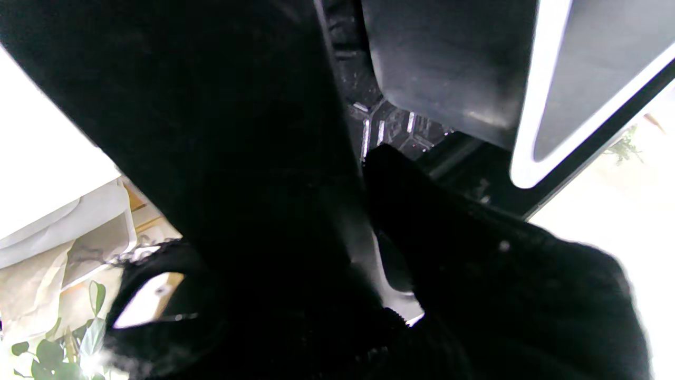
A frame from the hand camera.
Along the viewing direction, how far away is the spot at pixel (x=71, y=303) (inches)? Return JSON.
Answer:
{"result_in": 22.2}
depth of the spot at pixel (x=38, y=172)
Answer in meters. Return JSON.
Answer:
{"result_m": 0.359}
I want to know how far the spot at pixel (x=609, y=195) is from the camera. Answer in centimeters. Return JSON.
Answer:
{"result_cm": 65.2}
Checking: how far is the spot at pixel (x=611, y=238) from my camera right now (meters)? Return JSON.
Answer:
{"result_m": 0.606}
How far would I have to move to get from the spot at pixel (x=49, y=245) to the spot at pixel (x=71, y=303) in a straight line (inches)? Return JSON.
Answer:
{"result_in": 5.9}
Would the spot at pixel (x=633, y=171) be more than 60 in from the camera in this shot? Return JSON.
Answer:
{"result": false}
